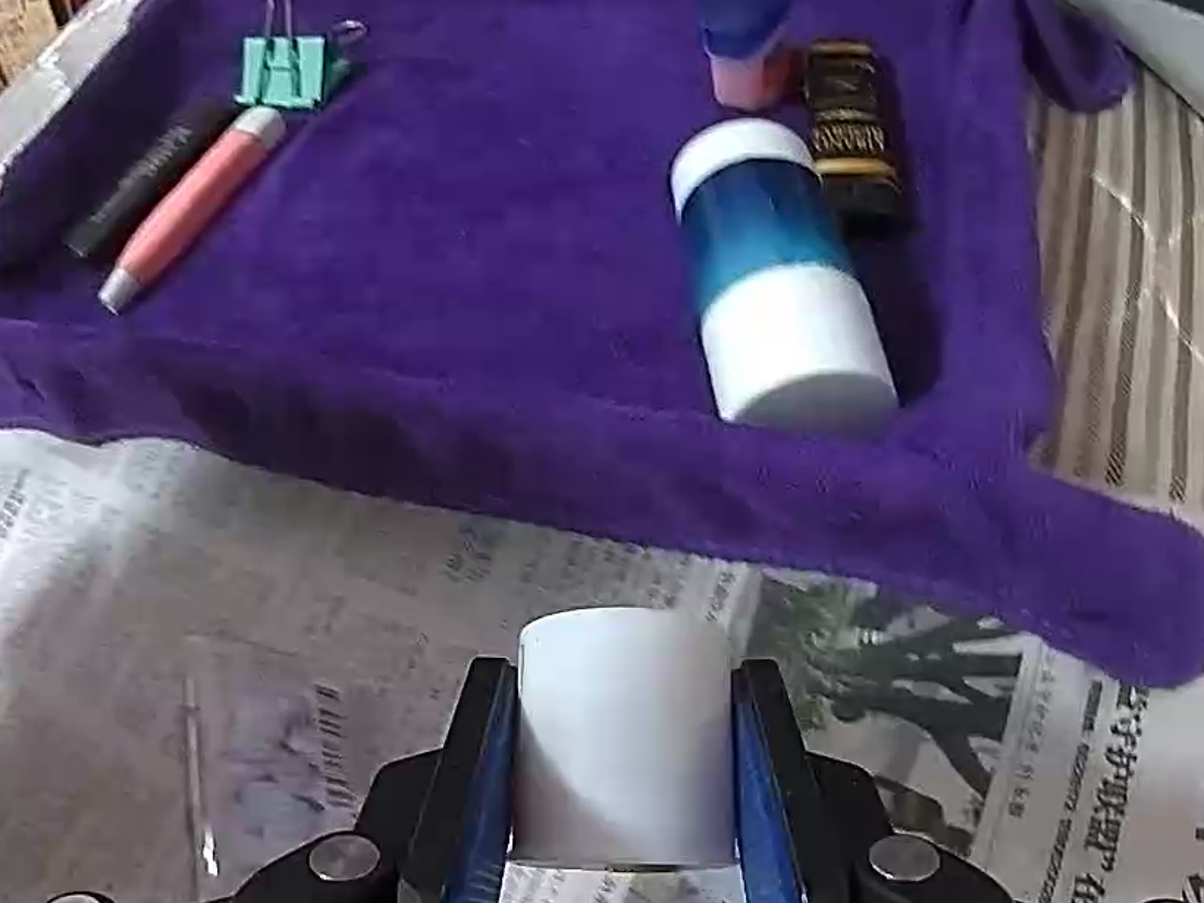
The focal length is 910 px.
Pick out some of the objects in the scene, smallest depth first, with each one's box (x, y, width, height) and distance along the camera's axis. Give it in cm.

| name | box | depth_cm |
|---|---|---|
| clear plastic packet | [181, 636, 185, 261] | 15.9 |
| small black bottle | [803, 40, 107, 193] | 23.6 |
| pink pen | [98, 107, 188, 206] | 27.0 |

